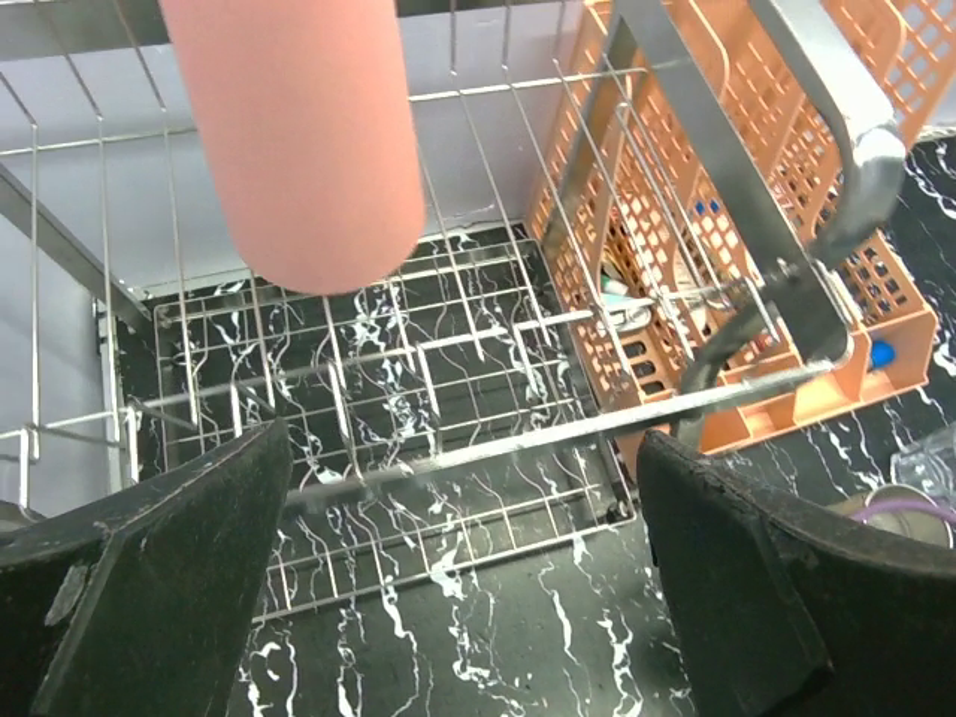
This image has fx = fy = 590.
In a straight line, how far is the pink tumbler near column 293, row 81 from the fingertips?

4 inches

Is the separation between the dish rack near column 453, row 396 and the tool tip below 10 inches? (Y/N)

N

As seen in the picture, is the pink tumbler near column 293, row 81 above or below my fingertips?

above

